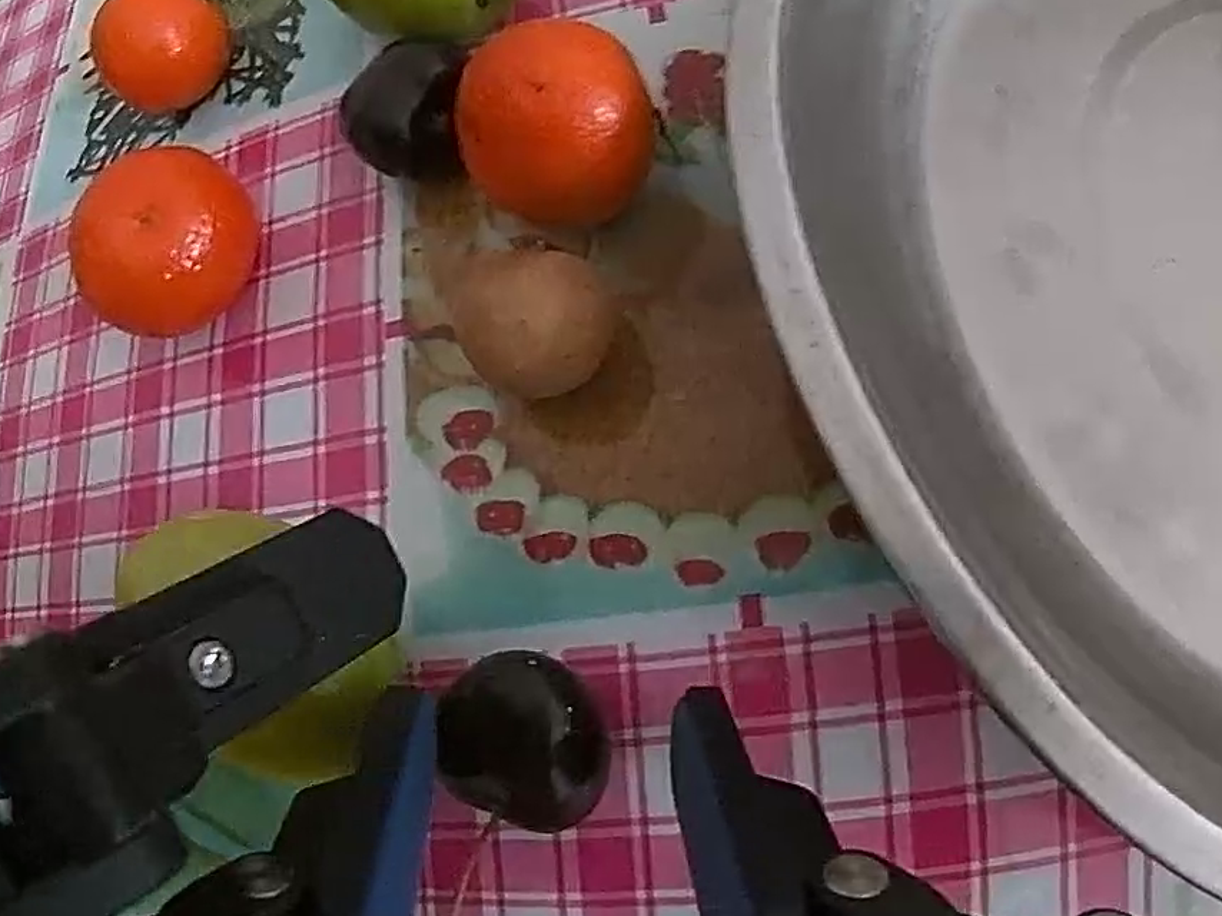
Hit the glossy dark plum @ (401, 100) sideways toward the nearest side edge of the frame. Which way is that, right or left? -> left
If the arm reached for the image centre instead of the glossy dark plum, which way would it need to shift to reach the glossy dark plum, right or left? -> left
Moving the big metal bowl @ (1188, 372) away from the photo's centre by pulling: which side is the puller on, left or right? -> right
